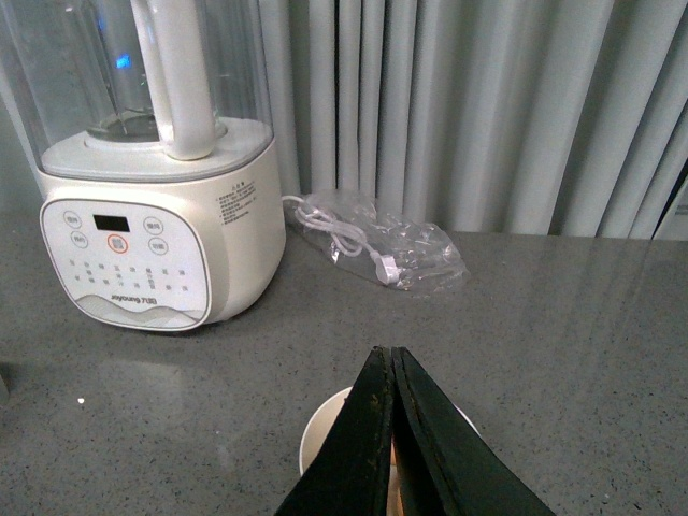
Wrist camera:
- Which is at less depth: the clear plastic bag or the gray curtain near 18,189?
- the clear plastic bag
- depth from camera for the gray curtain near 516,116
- 570 millimeters
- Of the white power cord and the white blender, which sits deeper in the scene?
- the white power cord
